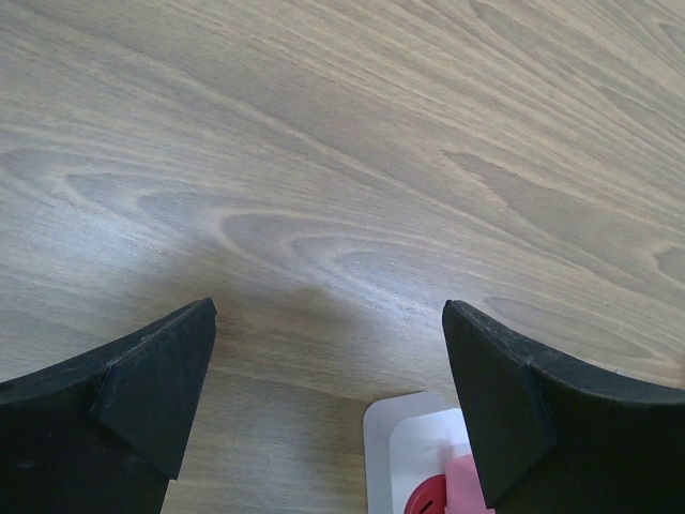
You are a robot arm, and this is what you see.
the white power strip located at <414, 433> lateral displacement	Right by 4 cm
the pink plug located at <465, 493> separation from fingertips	10 cm
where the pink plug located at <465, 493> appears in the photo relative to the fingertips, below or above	Below
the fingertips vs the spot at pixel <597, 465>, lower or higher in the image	Higher
